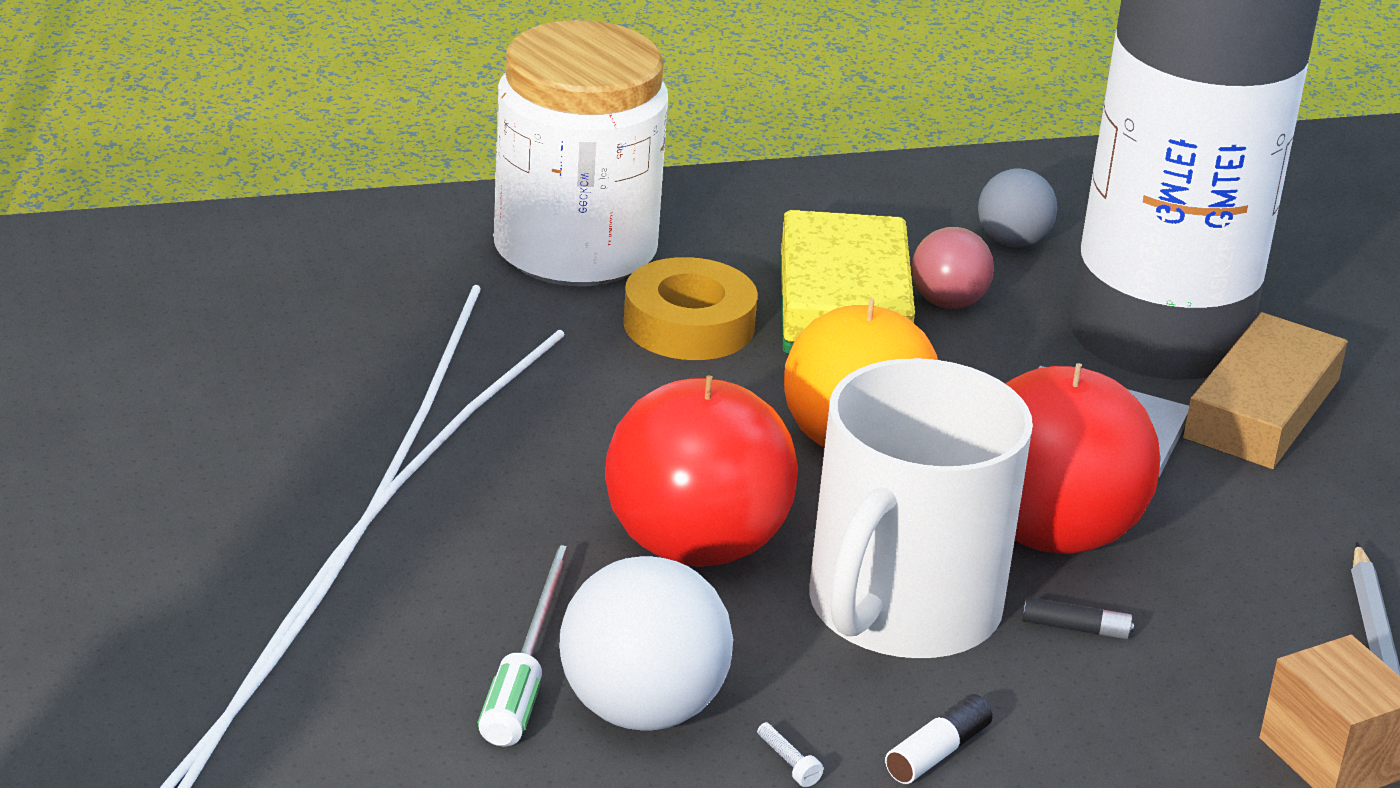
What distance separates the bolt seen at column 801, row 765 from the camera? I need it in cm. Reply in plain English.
About 107.2 centimetres from the camera.
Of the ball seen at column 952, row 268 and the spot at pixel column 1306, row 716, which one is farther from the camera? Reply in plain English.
That would be the ball seen at column 952, row 268.
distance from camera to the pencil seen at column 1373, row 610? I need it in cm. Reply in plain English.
About 118.1 centimetres.
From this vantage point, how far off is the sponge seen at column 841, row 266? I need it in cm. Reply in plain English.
The camera is 135.5 centimetres from the sponge seen at column 841, row 266.
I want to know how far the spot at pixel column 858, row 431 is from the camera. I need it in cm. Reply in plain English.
Around 117.2 centimetres.
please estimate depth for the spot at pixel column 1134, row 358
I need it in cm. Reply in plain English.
The depth is 134.1 centimetres.
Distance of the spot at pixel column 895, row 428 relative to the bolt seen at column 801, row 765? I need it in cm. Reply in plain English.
Approximately 17.2 centimetres.
